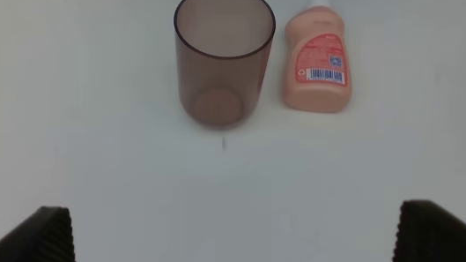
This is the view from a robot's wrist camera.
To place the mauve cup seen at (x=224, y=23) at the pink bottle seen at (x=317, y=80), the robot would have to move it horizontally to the right in the image.
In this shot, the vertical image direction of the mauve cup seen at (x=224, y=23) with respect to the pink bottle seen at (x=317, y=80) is up.
